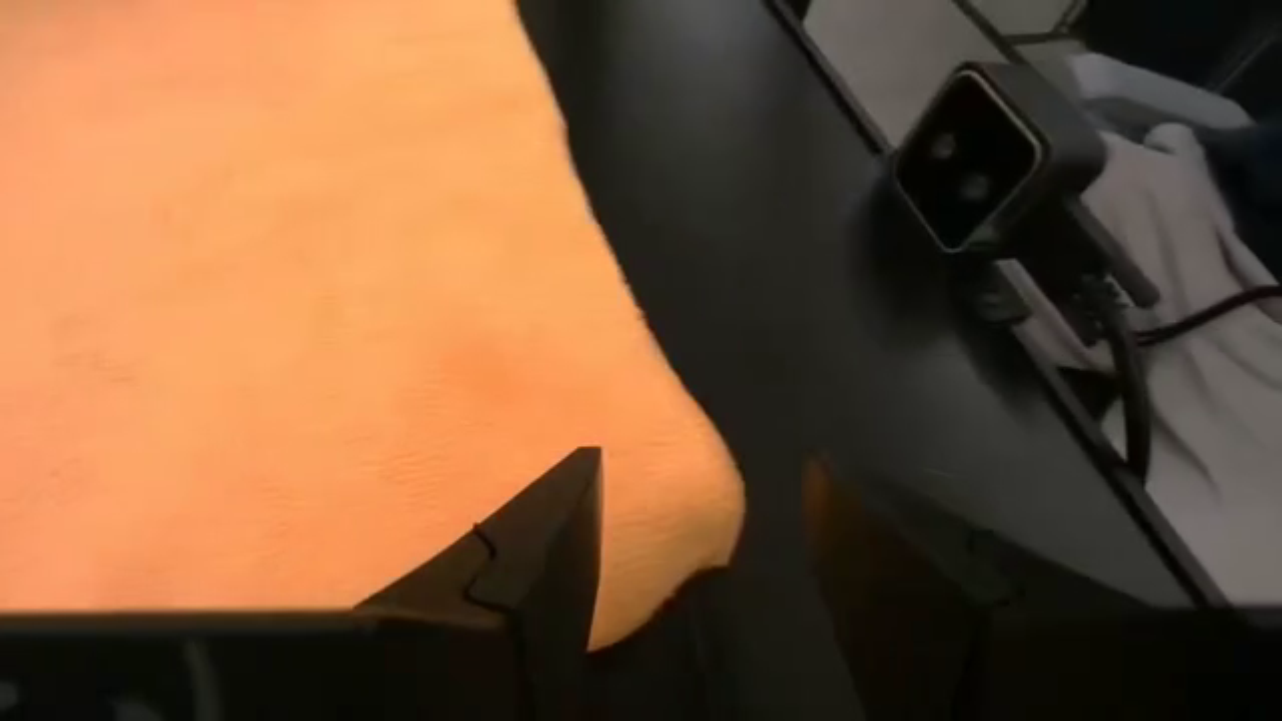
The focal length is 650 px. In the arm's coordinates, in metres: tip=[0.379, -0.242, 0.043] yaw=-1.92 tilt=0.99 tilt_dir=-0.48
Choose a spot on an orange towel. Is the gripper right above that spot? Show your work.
Orange towel: pixel (323, 327)
Going straight down, the gripper lands at: (668, 543)
Gap right in the picture ≈ -0.081 m
Gap up in the picture ≈ 0.048 m
Picture right, in the arm's axes = (cos(yaw), sin(yaw)) = (cos(-1.92), sin(-1.92)) = (-0.342, -0.940)
Picture up, in the arm's axes = (-sin(yaw), cos(yaw)) = (0.940, -0.342)
Move = gap right * picture right + gap up * picture up = -0.081 * (-0.342, -0.940) + 0.048 * (0.940, -0.342) = (0.073, 0.060) m
New position = tip + move = (0.379, -0.242) + (0.073, 0.060) = (0.452, -0.182) m
Length of the move = sqrt(0.073^2 + 0.060^2) = 0.094 m
Lined up (within 0.02 m)? 0.094 >= 0.02, so no
